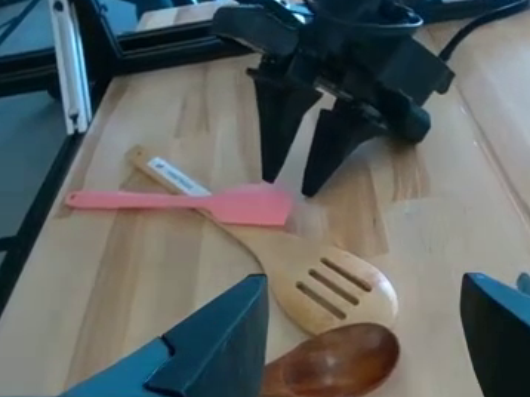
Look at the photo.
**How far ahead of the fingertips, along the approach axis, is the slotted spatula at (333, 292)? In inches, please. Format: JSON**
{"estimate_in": 6.7}

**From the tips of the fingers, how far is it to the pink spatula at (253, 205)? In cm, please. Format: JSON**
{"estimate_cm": 25.9}

